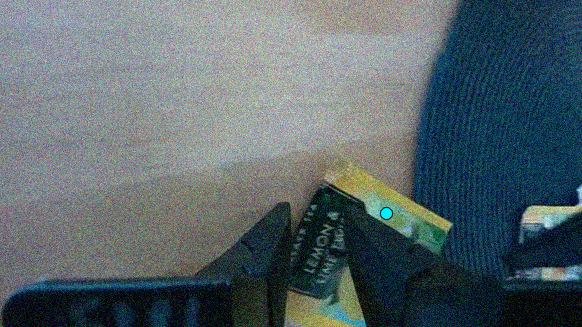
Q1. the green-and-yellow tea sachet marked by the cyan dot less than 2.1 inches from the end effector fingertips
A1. Yes.

